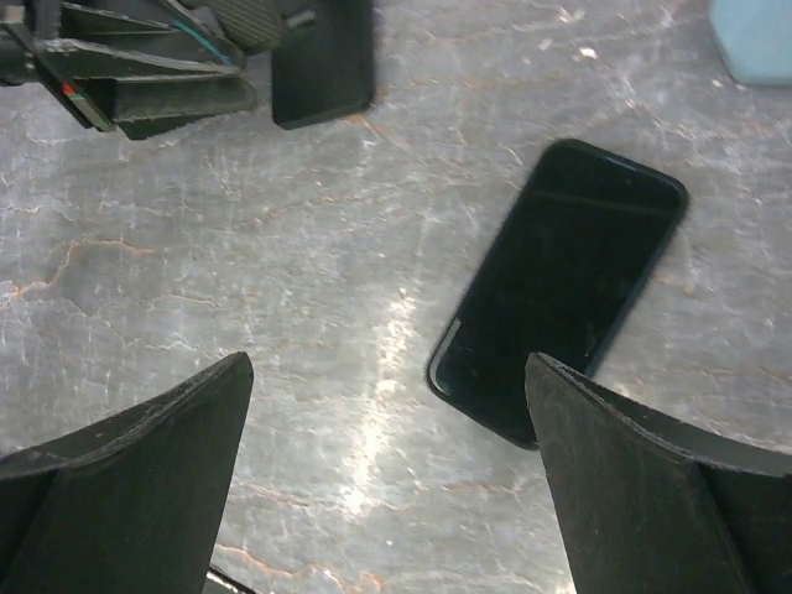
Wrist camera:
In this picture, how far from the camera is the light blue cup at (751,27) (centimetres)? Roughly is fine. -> 19 cm
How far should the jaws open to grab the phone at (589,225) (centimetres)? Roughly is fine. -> 7 cm
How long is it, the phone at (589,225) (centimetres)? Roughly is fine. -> 15 cm
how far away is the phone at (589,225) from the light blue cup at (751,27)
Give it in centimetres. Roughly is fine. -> 10 cm
